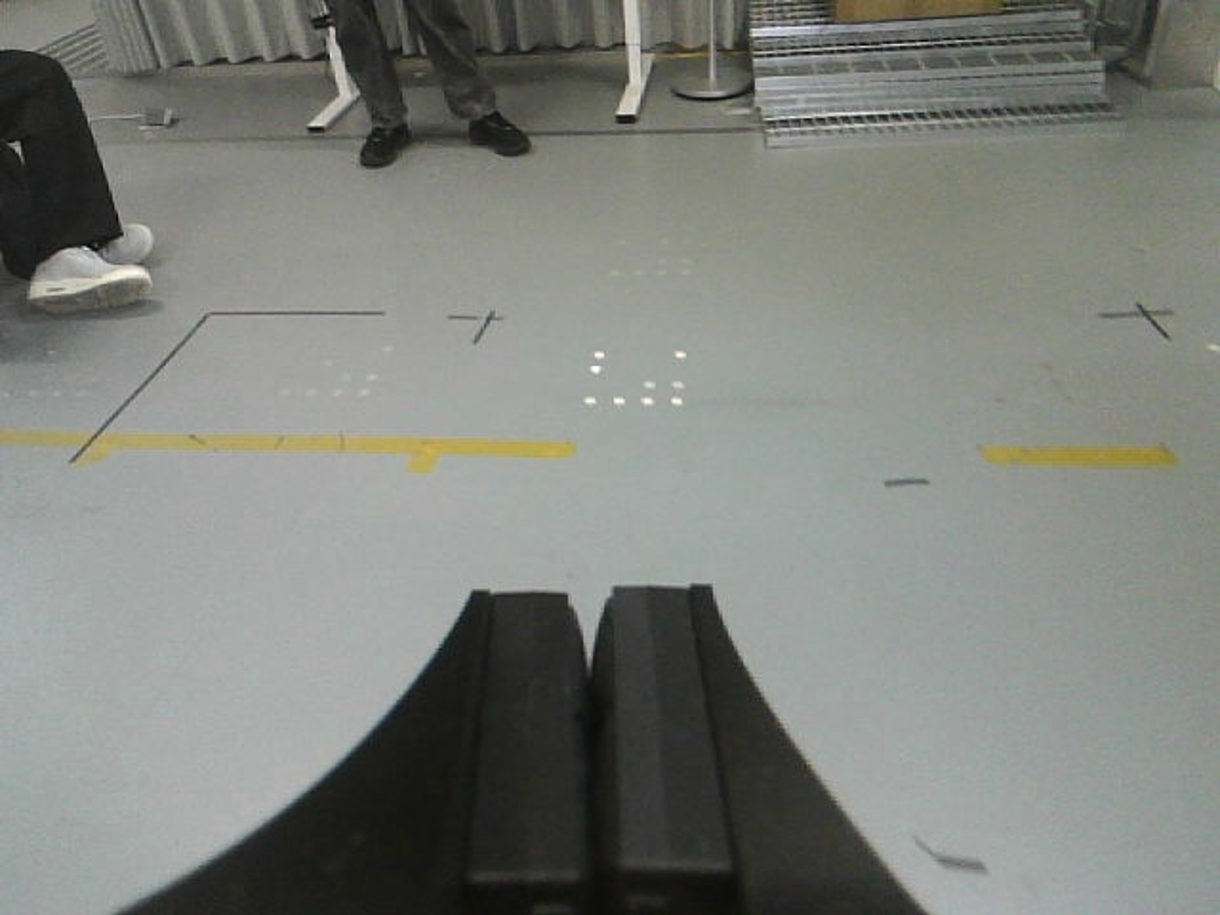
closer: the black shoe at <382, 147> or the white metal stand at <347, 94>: the black shoe
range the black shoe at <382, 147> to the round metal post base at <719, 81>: 115.1 cm
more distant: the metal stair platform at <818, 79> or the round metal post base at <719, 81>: the round metal post base
